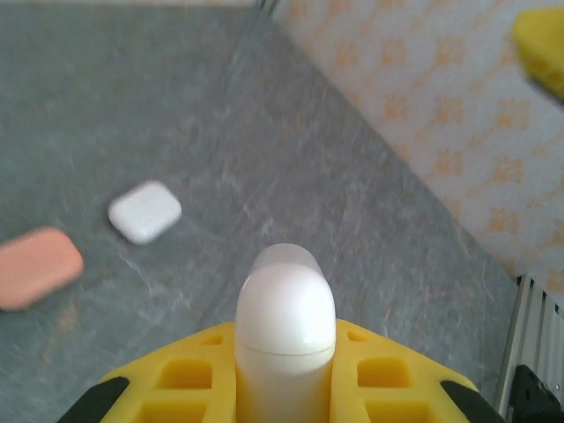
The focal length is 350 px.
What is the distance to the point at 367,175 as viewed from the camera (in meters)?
0.538

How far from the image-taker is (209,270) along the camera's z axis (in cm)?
32.3

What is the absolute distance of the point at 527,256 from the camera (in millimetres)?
613

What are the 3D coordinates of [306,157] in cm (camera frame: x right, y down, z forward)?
(4.0, -7.7, 48.7)

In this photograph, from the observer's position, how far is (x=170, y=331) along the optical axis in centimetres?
27.8

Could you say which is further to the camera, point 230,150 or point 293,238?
point 230,150

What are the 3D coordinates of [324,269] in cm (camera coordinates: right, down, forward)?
(5.3, 6.5, 39.4)

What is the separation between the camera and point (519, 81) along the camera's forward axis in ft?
1.718

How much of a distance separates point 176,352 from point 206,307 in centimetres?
24.2

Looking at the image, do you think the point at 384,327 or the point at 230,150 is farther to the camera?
the point at 230,150

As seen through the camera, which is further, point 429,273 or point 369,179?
point 369,179

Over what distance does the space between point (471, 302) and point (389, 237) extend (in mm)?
156

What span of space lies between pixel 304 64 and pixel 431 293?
0.445m

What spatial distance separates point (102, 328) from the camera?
0.838 ft

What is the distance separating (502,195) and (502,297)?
177 millimetres

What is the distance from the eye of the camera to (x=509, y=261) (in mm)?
634

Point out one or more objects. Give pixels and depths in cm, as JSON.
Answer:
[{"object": "white charging case", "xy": [287, 300], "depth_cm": 6.8}]

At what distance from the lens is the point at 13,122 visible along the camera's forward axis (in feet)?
1.003
